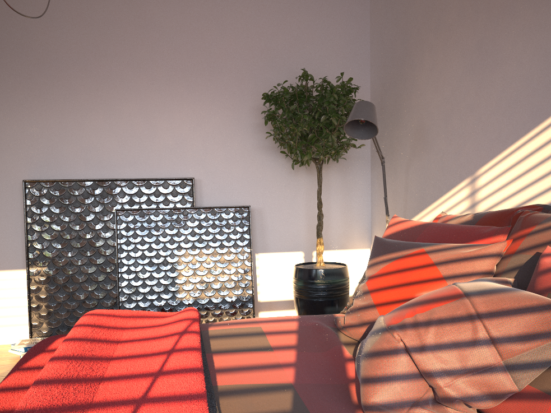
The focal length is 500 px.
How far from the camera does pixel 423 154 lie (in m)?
3.36

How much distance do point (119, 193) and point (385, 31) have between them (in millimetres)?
2400

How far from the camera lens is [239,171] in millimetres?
4054

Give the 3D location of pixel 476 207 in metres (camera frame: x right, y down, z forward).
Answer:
(1.12, 0.01, 2.76)

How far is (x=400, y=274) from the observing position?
1969mm

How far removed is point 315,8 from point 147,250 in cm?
238

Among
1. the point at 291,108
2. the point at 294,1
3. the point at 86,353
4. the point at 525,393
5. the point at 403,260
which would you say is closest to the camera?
the point at 525,393

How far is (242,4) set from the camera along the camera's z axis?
159 inches

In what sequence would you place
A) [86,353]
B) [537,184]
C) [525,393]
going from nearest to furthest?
[525,393] → [86,353] → [537,184]

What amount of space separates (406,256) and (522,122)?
37.4 inches

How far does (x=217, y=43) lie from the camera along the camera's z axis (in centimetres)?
400

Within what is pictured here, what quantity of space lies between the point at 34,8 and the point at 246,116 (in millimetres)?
1739

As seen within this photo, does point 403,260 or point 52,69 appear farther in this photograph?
point 52,69

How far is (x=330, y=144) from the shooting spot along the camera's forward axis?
11.8 ft

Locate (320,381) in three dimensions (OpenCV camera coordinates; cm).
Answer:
(14, 54, 150)

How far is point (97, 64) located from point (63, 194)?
102 cm

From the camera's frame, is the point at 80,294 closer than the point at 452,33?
No

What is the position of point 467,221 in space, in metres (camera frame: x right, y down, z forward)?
(0.91, 0.07, 2.36)

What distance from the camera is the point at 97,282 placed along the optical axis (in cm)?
373

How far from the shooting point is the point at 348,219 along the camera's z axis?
4.24 meters

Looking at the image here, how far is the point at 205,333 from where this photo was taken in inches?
75.1

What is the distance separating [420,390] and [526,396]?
0.80 ft
